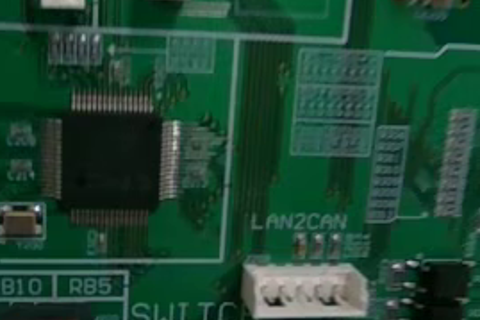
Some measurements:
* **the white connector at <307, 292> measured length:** 1.4 cm
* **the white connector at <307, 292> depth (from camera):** 7.6 cm
